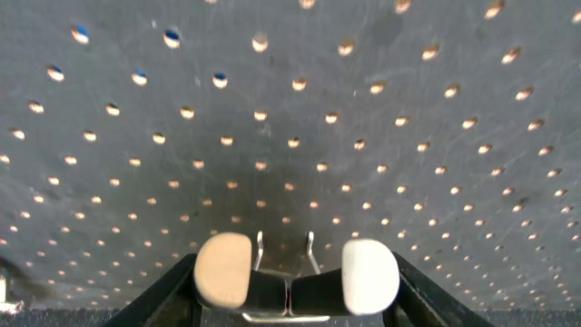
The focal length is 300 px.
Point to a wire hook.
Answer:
[260,250]

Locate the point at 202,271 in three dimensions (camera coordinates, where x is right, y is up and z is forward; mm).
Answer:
(-21, -28, 77)

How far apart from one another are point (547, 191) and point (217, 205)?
0.516 ft

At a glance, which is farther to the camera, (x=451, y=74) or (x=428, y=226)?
(x=428, y=226)

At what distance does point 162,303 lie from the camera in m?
0.079

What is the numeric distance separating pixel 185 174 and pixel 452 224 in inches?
5.47

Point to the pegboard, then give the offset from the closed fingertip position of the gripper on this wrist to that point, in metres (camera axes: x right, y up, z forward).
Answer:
(363,109), offset (0.028, 0.055, 0.009)

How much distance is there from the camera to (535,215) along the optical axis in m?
0.151

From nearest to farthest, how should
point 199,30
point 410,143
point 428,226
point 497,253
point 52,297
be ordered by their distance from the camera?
1. point 199,30
2. point 410,143
3. point 428,226
4. point 497,253
5. point 52,297

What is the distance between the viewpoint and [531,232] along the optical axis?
162mm

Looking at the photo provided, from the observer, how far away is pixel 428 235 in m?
0.164

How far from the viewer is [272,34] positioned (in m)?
0.086

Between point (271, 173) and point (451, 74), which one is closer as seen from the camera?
point (451, 74)

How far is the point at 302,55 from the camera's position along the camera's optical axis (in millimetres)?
91

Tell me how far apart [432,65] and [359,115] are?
0.028 metres

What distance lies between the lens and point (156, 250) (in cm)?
17.2

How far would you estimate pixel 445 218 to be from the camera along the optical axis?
153 mm

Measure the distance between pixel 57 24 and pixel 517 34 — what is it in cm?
13.6

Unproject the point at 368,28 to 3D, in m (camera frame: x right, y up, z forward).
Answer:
(0.025, 0.040, 0.086)
